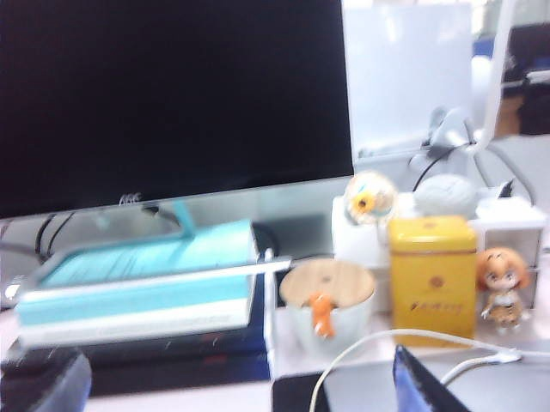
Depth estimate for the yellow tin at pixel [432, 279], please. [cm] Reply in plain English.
The yellow tin at pixel [432, 279] is at a depth of 40.4 centimetres.
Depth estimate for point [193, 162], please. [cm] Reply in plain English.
Point [193, 162] is at a depth of 44.9 centimetres.
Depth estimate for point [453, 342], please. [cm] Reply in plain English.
Point [453, 342] is at a depth of 41.3 centimetres.
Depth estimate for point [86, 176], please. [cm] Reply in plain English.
Point [86, 176] is at a depth of 44.4 centimetres.
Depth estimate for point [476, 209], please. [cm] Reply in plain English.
Point [476, 209] is at a depth of 46.6 centimetres.
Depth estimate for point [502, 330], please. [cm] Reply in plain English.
Point [502, 330] is at a depth of 42.3 centimetres.
